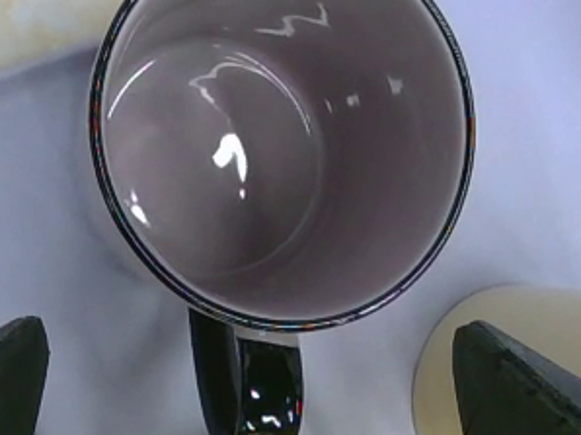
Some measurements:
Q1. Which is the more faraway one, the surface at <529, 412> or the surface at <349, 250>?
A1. The surface at <349, 250>.

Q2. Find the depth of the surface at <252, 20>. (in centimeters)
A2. Around 21.6 cm.

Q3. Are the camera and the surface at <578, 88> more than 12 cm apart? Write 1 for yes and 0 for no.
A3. 1

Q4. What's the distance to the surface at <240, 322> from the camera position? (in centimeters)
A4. Around 15.9 cm.

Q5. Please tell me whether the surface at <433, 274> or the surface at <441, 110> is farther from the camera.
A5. The surface at <433, 274>.

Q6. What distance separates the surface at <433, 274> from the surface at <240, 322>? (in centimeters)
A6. Around 13.0 cm.

